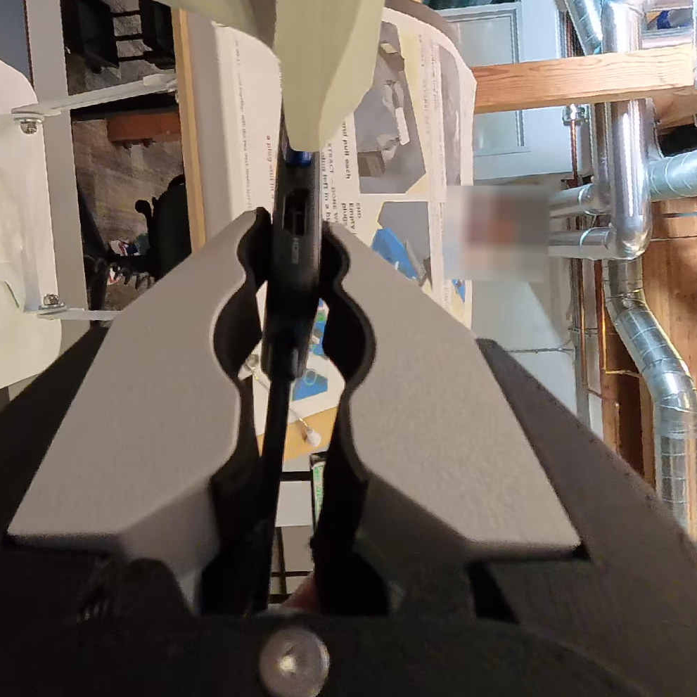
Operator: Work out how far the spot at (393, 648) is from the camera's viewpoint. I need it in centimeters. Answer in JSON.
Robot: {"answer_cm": 5.6}
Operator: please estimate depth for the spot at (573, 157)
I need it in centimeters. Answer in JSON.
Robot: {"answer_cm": 387.6}
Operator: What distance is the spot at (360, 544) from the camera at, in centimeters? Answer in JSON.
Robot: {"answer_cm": 7.8}
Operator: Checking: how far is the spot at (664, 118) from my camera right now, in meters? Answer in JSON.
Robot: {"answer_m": 3.267}
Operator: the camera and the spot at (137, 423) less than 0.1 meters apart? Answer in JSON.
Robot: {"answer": true}
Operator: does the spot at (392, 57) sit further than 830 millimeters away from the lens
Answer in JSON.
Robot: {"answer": false}
